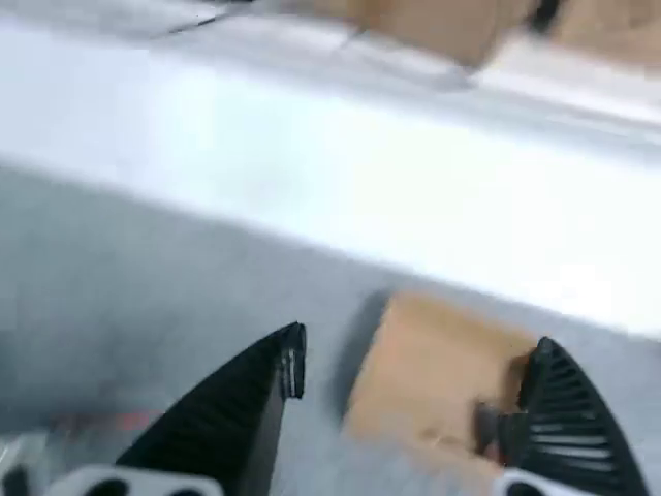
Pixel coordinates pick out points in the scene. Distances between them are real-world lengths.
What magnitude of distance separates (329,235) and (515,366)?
25.2 centimetres

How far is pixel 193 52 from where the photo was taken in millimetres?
445

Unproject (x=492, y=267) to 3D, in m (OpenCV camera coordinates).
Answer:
(0.172, 0.021, 0.534)

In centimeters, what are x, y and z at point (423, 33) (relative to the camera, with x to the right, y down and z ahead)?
(6.6, -17.2, 37.5)

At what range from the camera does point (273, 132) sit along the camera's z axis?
0.486 meters

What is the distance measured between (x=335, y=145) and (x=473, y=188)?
148 mm

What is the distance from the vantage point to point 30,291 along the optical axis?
484 mm

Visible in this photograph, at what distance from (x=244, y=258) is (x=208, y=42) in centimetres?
23.4

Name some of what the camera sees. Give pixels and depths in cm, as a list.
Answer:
- cardboard box [438, 362]: 47.7 cm

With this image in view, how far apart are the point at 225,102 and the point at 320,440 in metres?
0.337

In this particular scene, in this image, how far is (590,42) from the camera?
0.382m

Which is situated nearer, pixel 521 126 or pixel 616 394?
pixel 521 126

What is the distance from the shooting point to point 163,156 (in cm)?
54.4

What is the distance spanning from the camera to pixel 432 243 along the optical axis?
1.748 ft

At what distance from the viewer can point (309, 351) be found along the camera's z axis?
0.469 m

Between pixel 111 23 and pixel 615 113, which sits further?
pixel 111 23

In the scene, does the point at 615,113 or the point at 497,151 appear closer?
the point at 615,113

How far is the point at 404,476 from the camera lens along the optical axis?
0.392 meters
